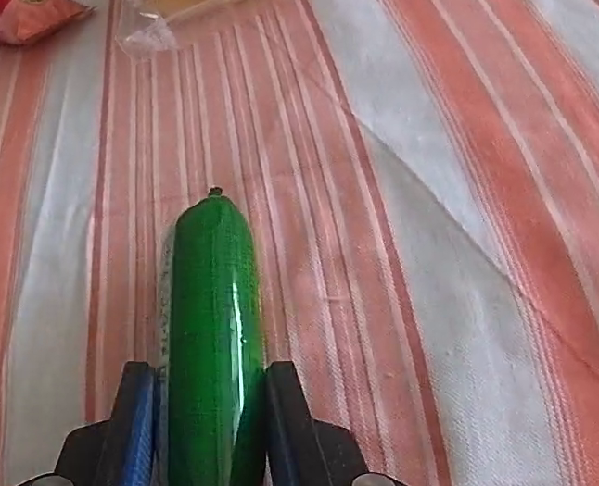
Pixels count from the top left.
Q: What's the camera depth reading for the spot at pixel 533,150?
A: 15.7 cm from the camera.
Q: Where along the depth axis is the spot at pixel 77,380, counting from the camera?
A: Close to 14.1 cm.
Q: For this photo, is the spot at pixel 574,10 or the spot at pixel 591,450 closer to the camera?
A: It's the spot at pixel 591,450.
